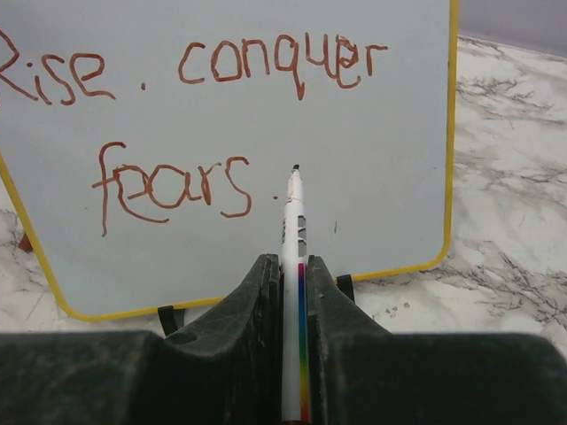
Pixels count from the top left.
From where the picture was taken, pixel (70, 158) is about 0.30 meters away.
The camera is separated from pixel (488, 196) by 0.41 meters.
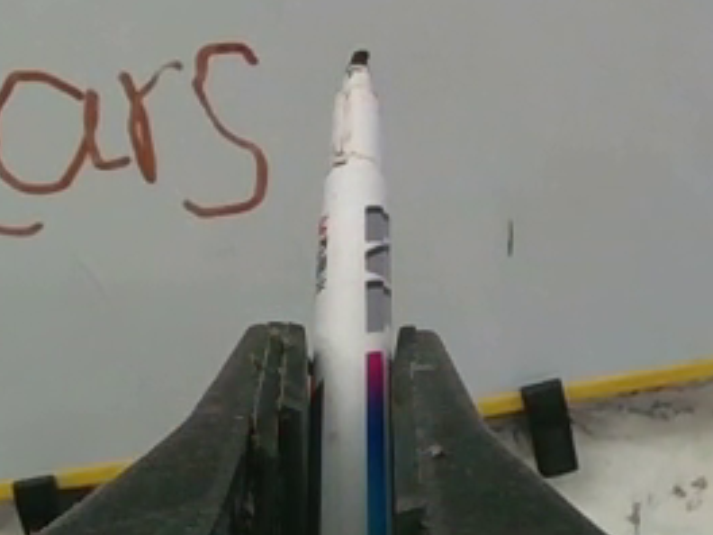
From where the picture was taken, pixel (260, 309) is about 0.35 meters away.
The camera is separated from pixel (568, 425) by 0.36 meters.
